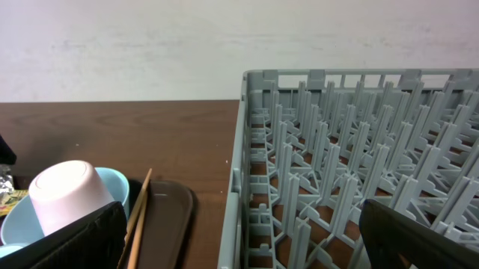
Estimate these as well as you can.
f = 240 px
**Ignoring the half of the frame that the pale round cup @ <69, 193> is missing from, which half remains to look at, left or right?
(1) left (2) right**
(1)

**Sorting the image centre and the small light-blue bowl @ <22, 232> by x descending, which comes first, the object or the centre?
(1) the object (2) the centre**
(2)

